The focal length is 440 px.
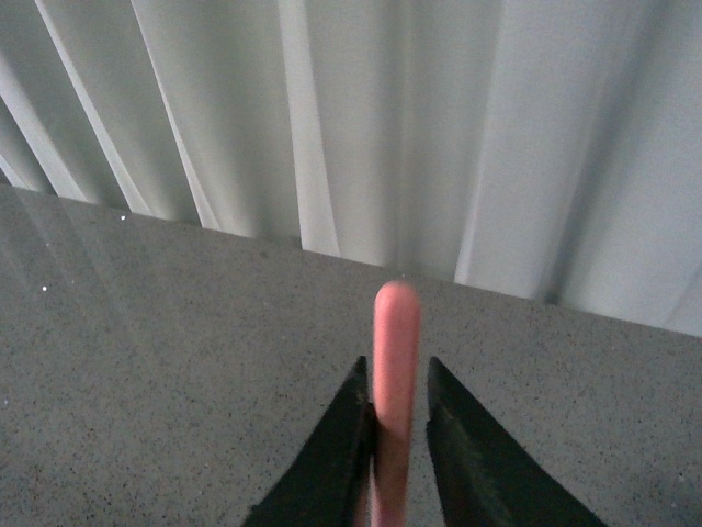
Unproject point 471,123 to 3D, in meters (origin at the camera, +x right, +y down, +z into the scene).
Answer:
(0.103, -0.126, 0.378)

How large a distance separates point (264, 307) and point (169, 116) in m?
0.23

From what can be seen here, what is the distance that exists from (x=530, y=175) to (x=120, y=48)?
1.471ft

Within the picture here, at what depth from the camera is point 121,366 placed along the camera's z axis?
418 mm

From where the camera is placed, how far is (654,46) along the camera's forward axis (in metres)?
0.31

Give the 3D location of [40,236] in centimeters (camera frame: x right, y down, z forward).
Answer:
(-43.4, -4.5, 60.2)

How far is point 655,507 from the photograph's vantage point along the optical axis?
295 millimetres

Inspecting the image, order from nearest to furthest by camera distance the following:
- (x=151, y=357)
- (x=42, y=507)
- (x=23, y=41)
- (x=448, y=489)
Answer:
1. (x=448, y=489)
2. (x=42, y=507)
3. (x=151, y=357)
4. (x=23, y=41)

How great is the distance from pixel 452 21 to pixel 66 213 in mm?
597

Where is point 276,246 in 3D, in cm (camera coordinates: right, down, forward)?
(-9.5, -2.8, 55.3)

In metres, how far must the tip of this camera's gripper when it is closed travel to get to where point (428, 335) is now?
0.34

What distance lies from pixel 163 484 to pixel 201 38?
40.0 centimetres

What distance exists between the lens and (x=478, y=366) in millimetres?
395

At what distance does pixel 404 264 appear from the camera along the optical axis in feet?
1.80

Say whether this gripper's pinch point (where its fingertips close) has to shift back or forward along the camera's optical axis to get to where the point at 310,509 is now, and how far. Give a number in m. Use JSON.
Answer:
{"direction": "back", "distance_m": 0.042}

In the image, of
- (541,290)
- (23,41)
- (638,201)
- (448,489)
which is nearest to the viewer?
(448,489)

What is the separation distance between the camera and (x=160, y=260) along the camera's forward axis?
21.41 inches

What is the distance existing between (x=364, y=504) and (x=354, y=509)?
0.01 meters

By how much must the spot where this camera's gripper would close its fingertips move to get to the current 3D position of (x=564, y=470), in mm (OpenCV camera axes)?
(148, 126, 218)

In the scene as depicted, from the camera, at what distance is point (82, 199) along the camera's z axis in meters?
0.67

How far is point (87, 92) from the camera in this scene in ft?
1.64

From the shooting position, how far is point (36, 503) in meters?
0.32

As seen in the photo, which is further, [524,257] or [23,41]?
[23,41]

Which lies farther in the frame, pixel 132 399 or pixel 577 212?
pixel 577 212

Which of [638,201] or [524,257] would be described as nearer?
[638,201]

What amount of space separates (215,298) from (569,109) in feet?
1.27

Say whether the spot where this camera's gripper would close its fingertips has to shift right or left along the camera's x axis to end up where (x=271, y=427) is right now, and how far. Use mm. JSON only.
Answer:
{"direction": "left", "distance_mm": 74}
